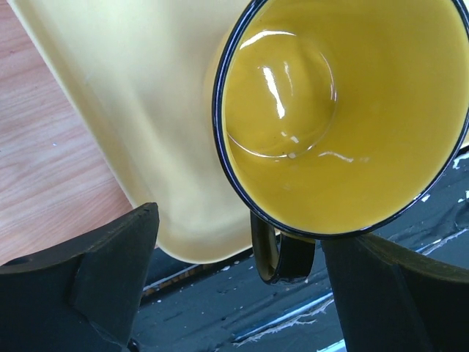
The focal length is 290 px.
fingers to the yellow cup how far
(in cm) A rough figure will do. 8 cm
